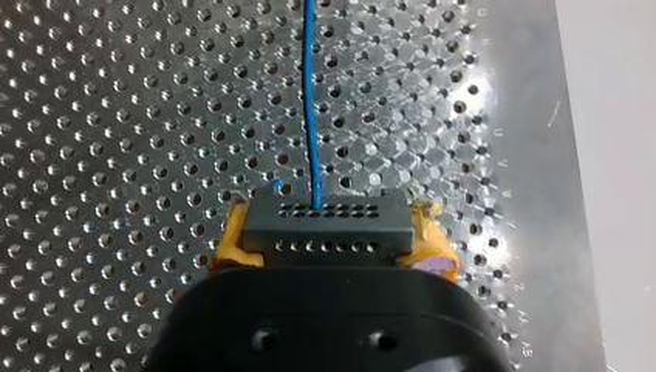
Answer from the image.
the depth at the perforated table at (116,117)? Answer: ~322 millimetres
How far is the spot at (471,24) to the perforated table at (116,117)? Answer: ~251 millimetres
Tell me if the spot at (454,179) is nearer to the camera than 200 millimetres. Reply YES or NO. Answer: NO
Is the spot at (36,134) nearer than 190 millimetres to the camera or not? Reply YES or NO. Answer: NO
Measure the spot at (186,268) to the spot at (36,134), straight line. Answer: ~140 millimetres
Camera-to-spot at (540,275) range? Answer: ~314 millimetres
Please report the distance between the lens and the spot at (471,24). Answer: ~320 millimetres
